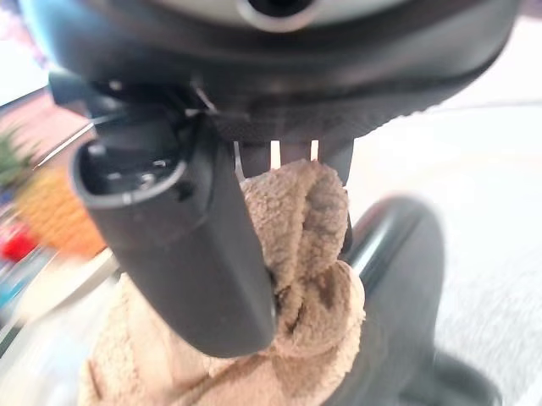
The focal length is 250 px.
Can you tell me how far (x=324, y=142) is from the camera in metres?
0.09

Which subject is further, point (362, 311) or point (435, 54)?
point (362, 311)

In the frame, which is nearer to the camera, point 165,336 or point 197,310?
point 197,310

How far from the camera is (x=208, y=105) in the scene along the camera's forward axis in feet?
0.18

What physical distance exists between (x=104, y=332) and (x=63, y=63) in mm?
116

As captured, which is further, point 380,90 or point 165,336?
point 165,336

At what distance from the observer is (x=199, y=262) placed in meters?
0.06

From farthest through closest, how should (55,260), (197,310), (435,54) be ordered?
(55,260) → (197,310) → (435,54)

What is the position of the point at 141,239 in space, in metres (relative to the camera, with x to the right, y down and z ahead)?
(-0.029, 0.007, 0.057)

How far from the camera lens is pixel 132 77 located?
0.159 ft

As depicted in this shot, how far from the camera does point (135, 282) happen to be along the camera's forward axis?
67mm

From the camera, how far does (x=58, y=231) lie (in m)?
0.33

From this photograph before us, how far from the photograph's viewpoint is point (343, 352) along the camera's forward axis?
10.4cm

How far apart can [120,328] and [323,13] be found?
5.34 inches

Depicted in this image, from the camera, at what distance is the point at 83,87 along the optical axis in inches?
2.01

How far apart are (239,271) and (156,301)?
24mm

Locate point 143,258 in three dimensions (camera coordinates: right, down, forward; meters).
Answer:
(-0.030, 0.012, 0.060)

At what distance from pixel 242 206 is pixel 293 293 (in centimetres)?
3.7

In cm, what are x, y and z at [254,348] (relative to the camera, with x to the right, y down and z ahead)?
(-0.5, 4.5, 8.3)

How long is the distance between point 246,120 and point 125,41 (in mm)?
27

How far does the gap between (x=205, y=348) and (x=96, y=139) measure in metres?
0.07

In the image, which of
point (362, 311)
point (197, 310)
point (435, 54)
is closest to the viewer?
point (435, 54)

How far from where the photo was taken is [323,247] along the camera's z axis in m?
0.09
